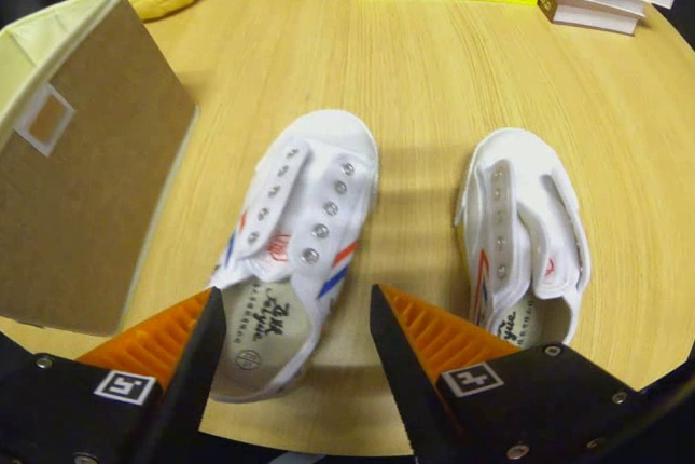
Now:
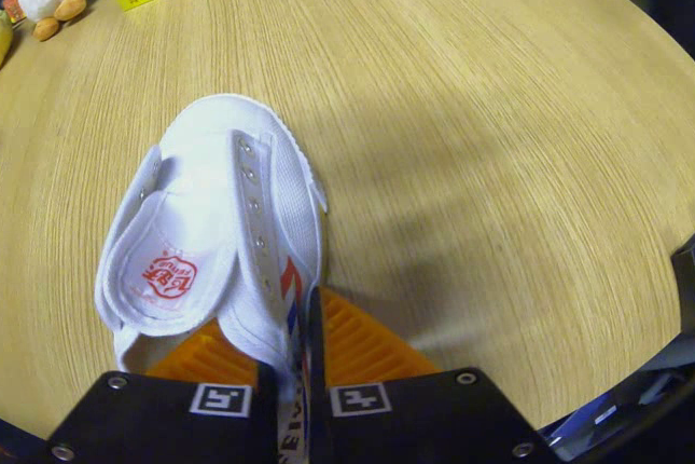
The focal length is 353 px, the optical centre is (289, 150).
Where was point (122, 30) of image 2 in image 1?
[359, 17]
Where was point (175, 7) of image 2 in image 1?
[414, 13]
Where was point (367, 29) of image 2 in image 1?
[590, 101]
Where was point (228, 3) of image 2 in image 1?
[477, 33]
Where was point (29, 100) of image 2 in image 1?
[248, 56]
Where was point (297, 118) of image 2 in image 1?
hidden
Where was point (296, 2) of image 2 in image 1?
[537, 55]
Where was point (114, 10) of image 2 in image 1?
out of view
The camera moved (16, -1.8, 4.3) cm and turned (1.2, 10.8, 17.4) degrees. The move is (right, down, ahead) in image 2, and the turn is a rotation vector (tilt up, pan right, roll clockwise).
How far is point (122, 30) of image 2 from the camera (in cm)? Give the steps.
Same point in image 1: (359, 17)
Lens distortion: too large to triangulate
Estimated depth ≈ 36.9 cm
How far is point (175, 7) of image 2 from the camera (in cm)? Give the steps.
Same point in image 1: (414, 13)
Lens distortion: too large to triangulate
Estimated depth ≈ 36.9 cm
